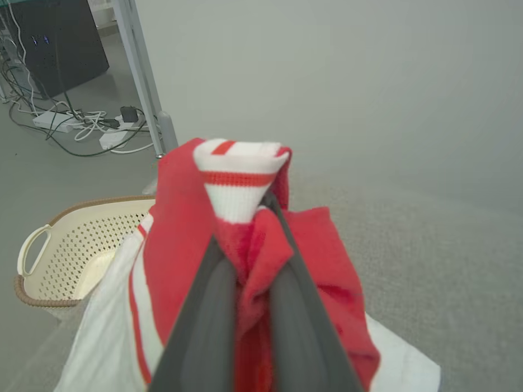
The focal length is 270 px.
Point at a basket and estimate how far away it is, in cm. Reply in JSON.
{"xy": [69, 241], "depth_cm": 59.2}
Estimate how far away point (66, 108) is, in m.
1.292
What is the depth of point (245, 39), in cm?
51.9
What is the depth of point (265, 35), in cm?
49.9
